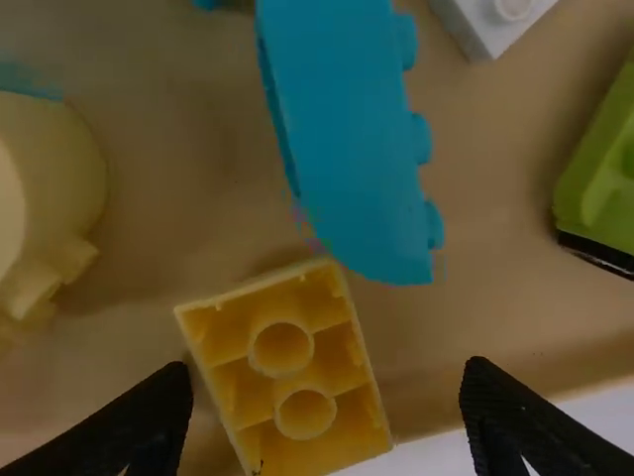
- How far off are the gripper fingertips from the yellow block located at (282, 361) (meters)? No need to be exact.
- Approx. 0.02 meters.
